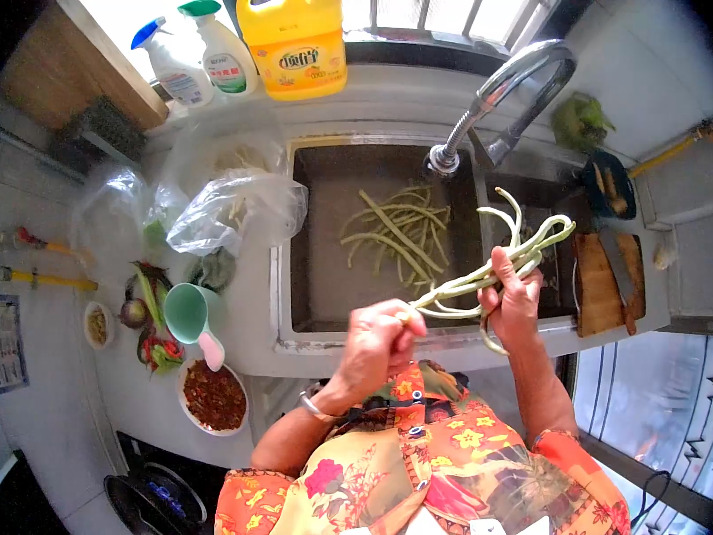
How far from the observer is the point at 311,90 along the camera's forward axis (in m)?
0.406

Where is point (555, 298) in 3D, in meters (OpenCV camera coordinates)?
(0.548, 0.080, 0.615)

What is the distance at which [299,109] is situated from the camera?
1.665 ft

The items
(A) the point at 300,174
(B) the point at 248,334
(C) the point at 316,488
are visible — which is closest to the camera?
(C) the point at 316,488

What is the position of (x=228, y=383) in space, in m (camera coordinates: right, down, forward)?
(-0.247, 0.218, 0.453)

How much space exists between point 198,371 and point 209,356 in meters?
0.159

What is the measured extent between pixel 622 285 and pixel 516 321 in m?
0.501

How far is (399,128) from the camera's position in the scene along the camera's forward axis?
0.528 m

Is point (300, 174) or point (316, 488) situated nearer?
point (316, 488)

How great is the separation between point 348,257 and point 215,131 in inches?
16.56

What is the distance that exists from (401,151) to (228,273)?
0.496 metres

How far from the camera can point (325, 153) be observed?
2.053 ft

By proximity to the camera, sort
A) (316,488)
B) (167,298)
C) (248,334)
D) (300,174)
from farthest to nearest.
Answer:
1. (300,174)
2. (248,334)
3. (167,298)
4. (316,488)

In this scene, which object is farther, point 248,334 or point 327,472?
point 248,334

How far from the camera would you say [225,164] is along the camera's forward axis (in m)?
0.489

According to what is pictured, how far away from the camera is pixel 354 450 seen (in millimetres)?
213

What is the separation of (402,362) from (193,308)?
335 millimetres

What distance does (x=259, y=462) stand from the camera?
264 mm

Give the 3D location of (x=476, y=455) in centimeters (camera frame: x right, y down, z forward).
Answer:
(10.4, 16.5, 18.4)

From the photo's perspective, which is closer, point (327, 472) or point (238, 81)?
point (327, 472)

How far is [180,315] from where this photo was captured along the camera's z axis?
389mm

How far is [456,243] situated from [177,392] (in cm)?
72.0

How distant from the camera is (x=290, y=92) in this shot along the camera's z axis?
39.5 centimetres
